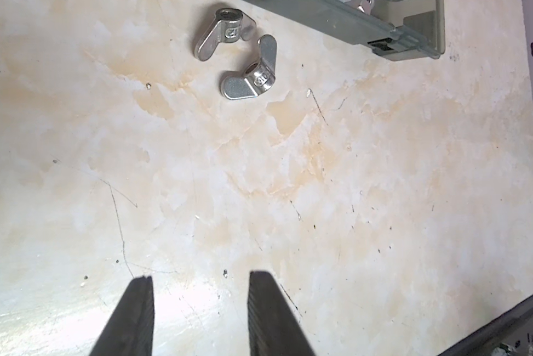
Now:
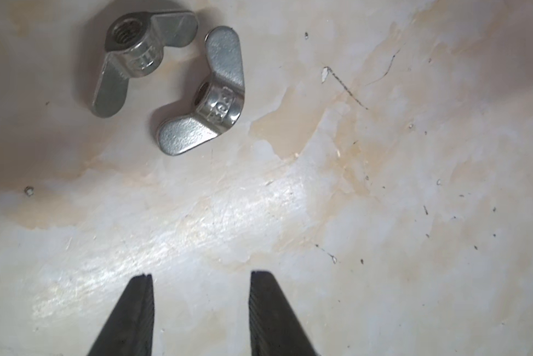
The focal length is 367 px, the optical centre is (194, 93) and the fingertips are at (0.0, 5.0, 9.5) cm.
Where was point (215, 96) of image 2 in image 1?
[260, 70]
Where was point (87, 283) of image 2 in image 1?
[164, 161]
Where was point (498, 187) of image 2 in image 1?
[393, 213]
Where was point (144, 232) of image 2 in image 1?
[201, 143]
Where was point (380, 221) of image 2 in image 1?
[327, 203]
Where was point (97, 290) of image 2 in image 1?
[168, 169]
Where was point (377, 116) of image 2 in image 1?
[332, 132]
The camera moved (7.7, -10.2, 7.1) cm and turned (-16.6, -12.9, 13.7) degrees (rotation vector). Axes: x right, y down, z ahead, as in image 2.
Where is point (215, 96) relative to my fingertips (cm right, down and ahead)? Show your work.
Match in image 1: (260, 70)
Lens distortion: small
With the camera's turn undone = (260, 70) rotated by (16.6, 12.9, -13.7) degrees = (336, -76)
Parallax in y = -76 − 96 = -172 px
Pixels from centre = -76 − 93 = -169 px
Depth = (focal length × move down − pixels from centre × move ahead) / parallax = (367 × (-10.2) − (-169) × 7.1) / (-172) = (-3743.4 − (-1199.9)) / (-172) = -2543.5 / (-172) = 14.8 cm
Right of the camera = (x − centre x) × depth / focal length = (215 − 194) × 14.8 / 367 = 0.8 cm
Down from the camera = (y − centre y) × depth / focal length = (96 − 93) × 14.8 / 367 = 0.1 cm
From the fingertips = (right, down, depth) − fingertips = (0.8, 0.1, 14.8) − (0.0, 5.0, 9.5) = (0.8, -4.9, 5.3) cm
Is that point where the fingertips would close? no
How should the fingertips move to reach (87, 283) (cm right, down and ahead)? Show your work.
Match in image 1: (164, 161)
Lens distortion: small
With the camera's turn undone = (164, 161) rotated by (16.6, 12.9, -13.7) degrees = (251, 50)
Parallax in y = 50 − 283 = -233 px
Pixels from centre = 50 − 93 = -43 px
Depth = (focal length × move down − pixels from centre × move ahead) / parallax = (367 × (-10.2) − (-43) × 7.1) / (-233) = (-3743.4 − (-305.3)) / (-233) = -3438.1 / (-233) = 14.8 cm
Right of the camera ≈ -4.3 cm
Down from the camera ≈ 7.2 cm
From the fingertips = (right, down, depth) − fingertips = (-4.3, 7.2, 14.8) − (0.0, 5.0, 9.5) = (-4.3, 2.2, 5.3) cm
Is that point where the fingertips would close? no
